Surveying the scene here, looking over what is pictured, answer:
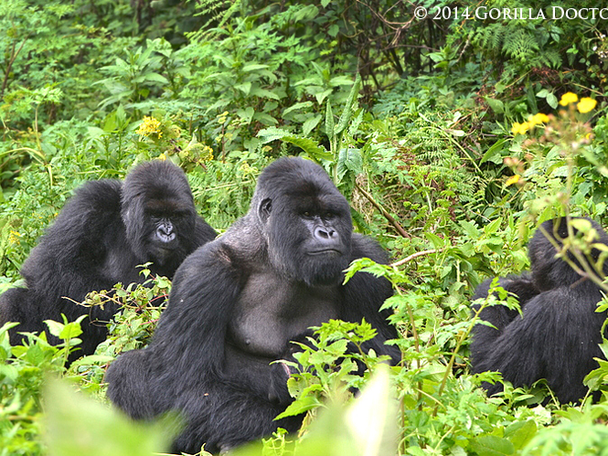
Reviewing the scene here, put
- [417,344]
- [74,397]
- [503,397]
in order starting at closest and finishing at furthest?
[74,397]
[417,344]
[503,397]

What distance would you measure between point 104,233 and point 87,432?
7.31 m

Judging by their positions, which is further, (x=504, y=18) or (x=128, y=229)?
(x=504, y=18)

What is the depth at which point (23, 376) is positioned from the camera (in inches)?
169

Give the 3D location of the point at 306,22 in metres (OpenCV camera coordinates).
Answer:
(0.02, -1.77, 14.16)

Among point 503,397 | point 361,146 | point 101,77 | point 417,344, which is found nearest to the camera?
point 417,344

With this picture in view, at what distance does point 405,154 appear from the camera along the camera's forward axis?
34.6 ft

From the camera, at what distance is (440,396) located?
507 cm

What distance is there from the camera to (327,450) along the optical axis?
7.43ft

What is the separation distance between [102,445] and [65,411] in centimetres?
9

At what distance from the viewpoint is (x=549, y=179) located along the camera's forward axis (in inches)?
357

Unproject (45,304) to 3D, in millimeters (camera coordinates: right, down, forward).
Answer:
(-1427, 424, 9079)

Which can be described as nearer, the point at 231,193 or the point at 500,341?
the point at 500,341

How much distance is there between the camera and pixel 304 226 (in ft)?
21.5

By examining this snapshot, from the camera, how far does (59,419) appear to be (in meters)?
2.13

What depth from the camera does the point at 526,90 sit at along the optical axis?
11.8 metres

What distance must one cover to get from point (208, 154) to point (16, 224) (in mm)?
1453

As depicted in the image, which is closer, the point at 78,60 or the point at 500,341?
the point at 500,341

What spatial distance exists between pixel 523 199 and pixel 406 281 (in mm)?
4858

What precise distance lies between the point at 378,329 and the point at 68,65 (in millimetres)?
10718

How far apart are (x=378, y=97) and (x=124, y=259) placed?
4.81 meters

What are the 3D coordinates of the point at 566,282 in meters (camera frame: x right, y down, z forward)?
(1.11, 0.23, 6.95)

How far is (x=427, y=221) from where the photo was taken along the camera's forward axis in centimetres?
927
